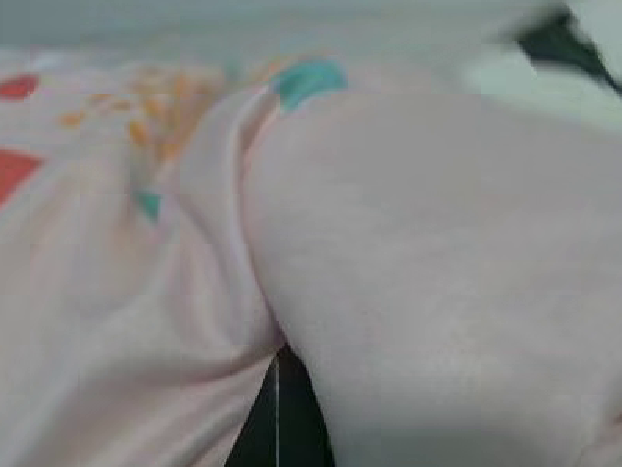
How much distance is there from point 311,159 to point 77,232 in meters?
0.05

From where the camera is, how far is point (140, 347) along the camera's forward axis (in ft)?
0.32

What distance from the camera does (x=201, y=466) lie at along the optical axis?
0.305 ft

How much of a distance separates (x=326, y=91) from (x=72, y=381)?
0.243ft

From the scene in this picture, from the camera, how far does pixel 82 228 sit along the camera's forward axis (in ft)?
0.41

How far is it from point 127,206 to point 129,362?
4.6 centimetres

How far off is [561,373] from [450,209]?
3.1 cm

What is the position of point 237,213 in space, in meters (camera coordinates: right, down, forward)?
(-0.013, -0.003, 0.111)

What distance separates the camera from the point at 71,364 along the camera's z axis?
0.305 ft

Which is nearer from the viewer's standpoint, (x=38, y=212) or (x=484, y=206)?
(x=484, y=206)

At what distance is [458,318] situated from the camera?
0.259ft

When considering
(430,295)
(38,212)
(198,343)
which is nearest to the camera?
(430,295)

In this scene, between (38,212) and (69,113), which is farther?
(69,113)

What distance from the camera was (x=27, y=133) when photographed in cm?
16.2

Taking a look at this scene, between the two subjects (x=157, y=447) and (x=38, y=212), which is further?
(x=38, y=212)

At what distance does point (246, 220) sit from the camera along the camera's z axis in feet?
0.36

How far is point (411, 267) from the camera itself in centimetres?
8.7

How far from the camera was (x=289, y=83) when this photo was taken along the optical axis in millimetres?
135

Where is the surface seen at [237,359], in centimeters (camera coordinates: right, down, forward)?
(-1.2, 2.1, 10.3)

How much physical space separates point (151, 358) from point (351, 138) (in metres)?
0.05

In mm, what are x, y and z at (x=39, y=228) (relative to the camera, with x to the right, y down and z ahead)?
(-55, -1, 125)

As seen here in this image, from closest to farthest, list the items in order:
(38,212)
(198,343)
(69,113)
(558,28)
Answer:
(198,343)
(38,212)
(69,113)
(558,28)

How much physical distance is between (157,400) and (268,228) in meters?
0.03
